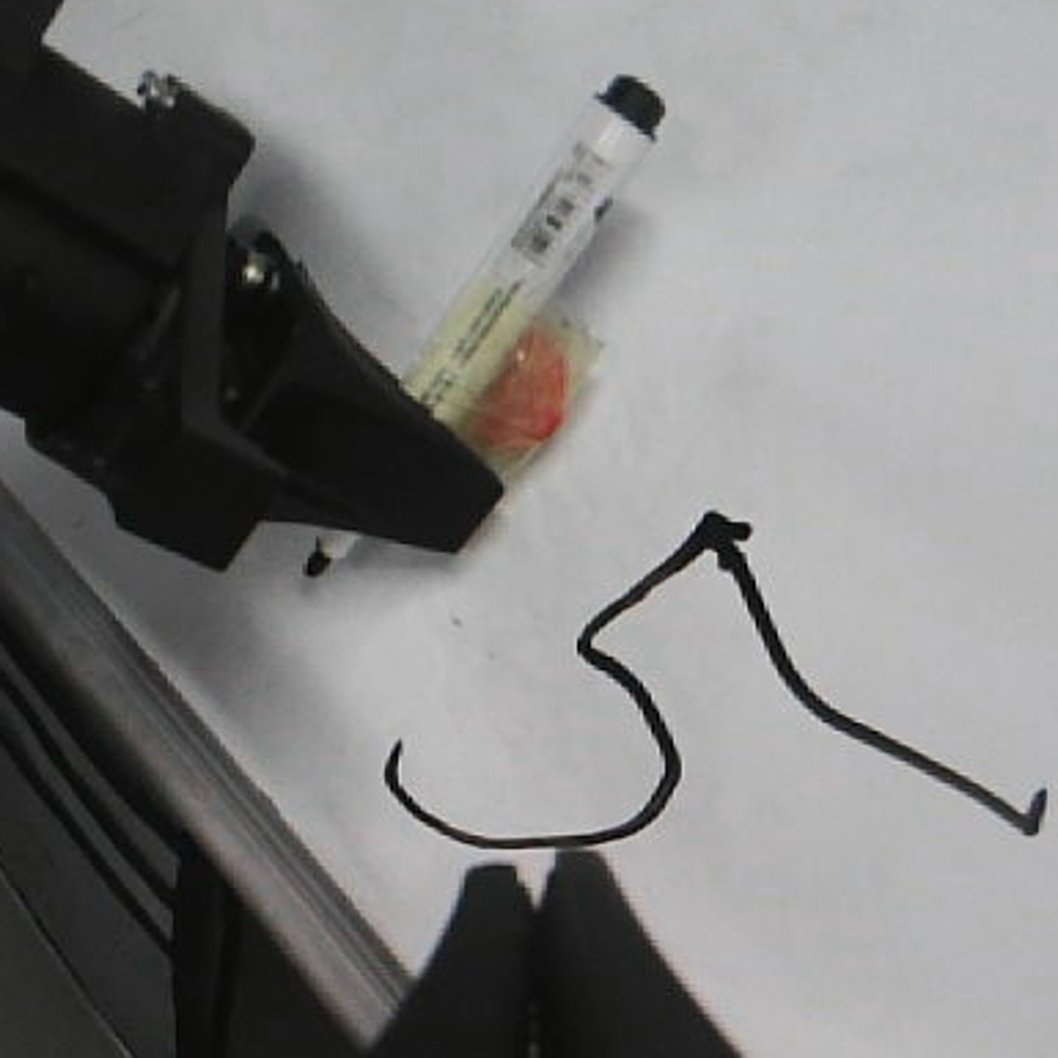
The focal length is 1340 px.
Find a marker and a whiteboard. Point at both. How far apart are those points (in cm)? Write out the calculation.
Marker: pixel (482, 328), depth ~ 30.3 cm
Whiteboard: pixel (993, 287), depth ~ 27.1 cm
Gap in the image plane ~ 10.4 cm
Depth gap = 30.3 - 27.1 = 3.2 cm
Distance = sqrt(gap in the image plane**2 + depth gap**2) = sqrt(10.4**2 + 3.2**2) = 10.9 cm
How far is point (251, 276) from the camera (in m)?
0.273
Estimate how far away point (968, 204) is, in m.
0.276
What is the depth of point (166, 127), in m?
0.249
